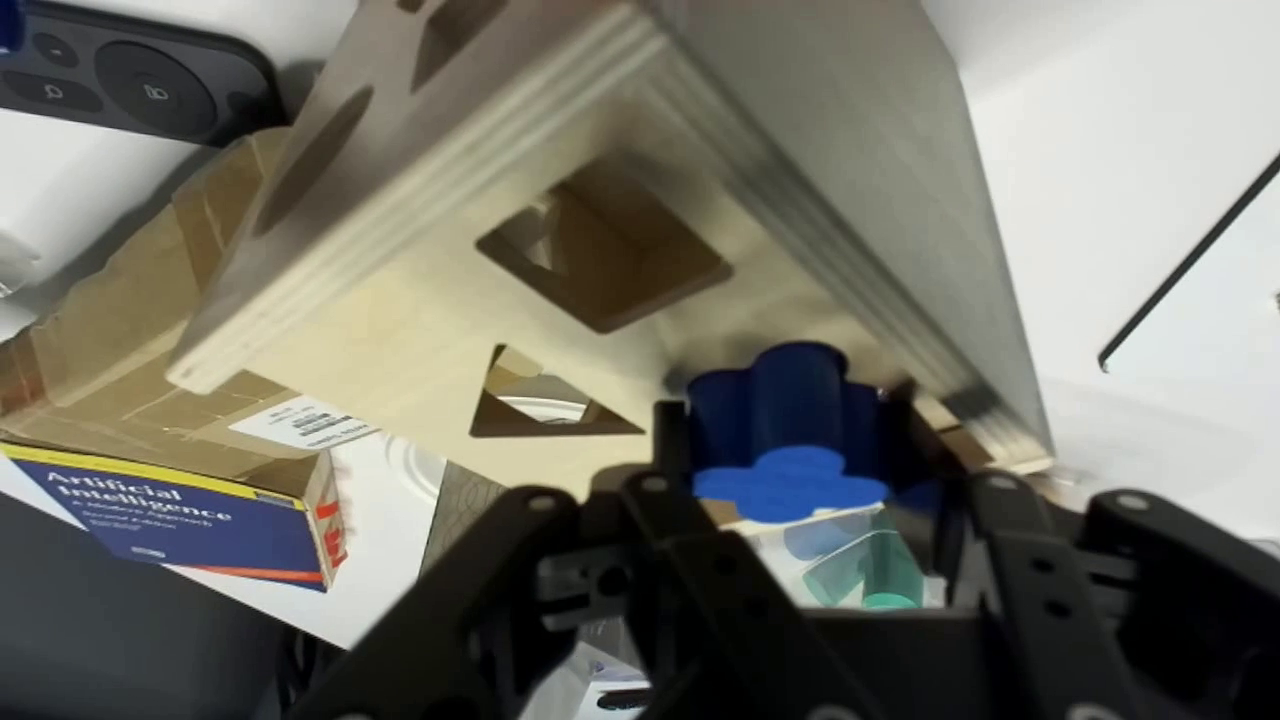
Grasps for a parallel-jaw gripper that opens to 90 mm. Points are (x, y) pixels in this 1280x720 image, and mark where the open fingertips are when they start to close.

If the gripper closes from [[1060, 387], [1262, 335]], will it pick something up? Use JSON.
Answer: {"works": false, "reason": "misses"}

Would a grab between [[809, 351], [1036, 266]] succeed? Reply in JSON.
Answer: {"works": true}

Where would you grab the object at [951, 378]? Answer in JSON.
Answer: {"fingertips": [[828, 345], [1009, 275]]}

